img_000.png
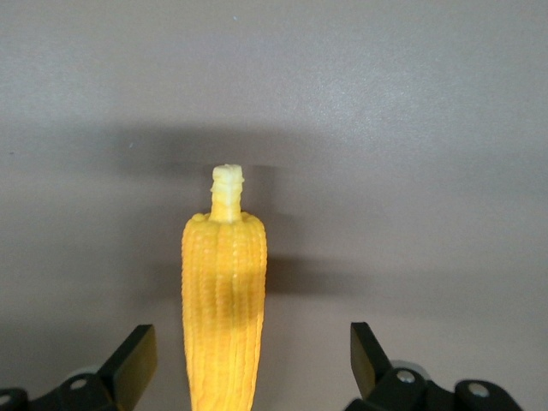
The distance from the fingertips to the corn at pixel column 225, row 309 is 29 millimetres.
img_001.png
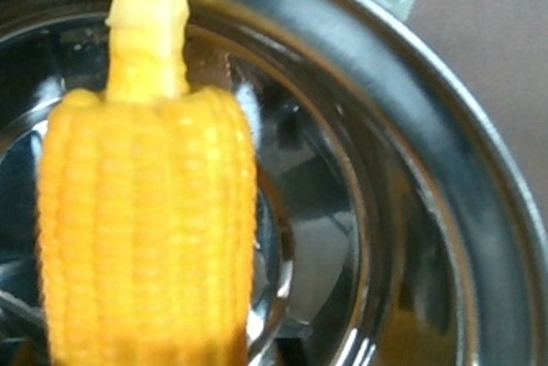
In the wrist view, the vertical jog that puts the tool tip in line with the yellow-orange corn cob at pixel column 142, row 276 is 30 millimetres up.
